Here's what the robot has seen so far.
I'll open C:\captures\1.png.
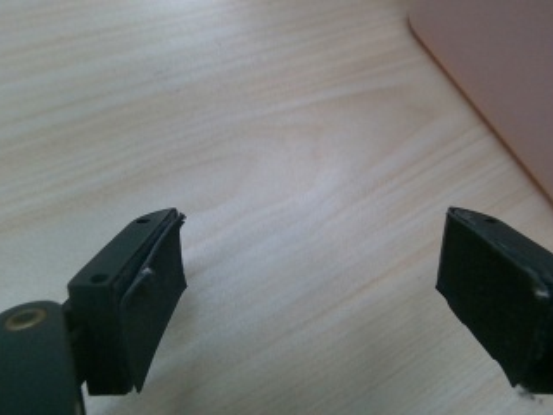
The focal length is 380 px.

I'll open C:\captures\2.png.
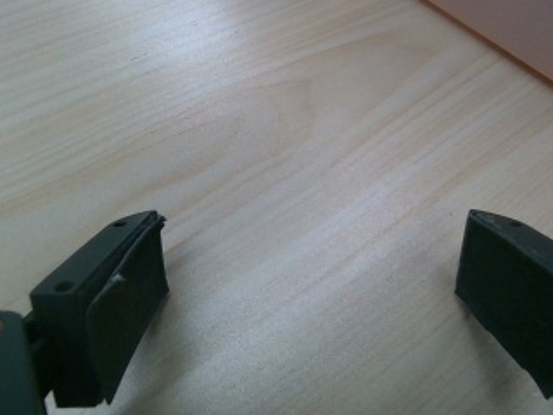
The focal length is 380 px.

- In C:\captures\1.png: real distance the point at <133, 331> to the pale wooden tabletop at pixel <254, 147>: 0.088 m
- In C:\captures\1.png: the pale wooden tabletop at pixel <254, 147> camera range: 0.144 m
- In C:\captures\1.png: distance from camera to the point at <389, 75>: 0.169 m
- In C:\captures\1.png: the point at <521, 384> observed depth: 0.072 m
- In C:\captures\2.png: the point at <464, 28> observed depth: 0.156 m
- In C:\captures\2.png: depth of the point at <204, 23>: 0.156 m
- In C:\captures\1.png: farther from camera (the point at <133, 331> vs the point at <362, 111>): the point at <362, 111>
